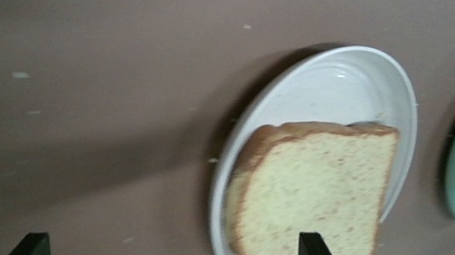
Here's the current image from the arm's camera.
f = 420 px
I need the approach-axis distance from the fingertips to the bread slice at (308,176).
About 13.9 centimeters, forward only.

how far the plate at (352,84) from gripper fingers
I estimate 20.8 centimeters.

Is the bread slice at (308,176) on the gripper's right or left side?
That's right.

